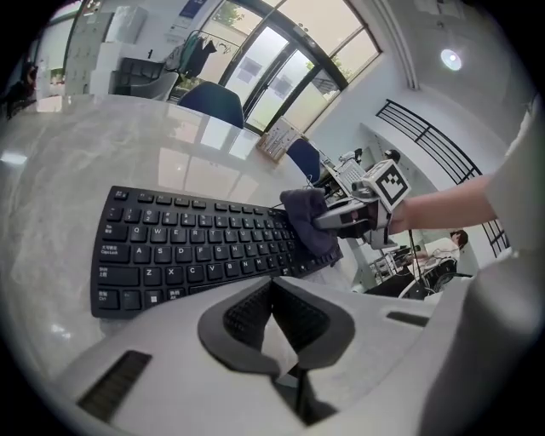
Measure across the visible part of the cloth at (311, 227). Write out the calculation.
Physical size: about 13.4 cm
Endpoints: (300, 189), (320, 257)
Size in pixels = sqrt((320 - 300)^2 + (257 - 189)^2) = 71 px
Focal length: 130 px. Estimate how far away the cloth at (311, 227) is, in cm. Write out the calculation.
Distance from the camera = focal length * physical size / size in pixels = 130 * 13.4 / 71 = 24.5 cm
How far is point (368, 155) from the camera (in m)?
3.946
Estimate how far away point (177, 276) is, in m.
0.093
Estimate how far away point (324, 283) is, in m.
0.226
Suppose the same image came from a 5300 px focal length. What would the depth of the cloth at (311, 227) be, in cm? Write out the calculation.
Distance from the camera = focal length * physical size / size in pixels = 5300 * 13.4 / 71 = 1000.3 cm
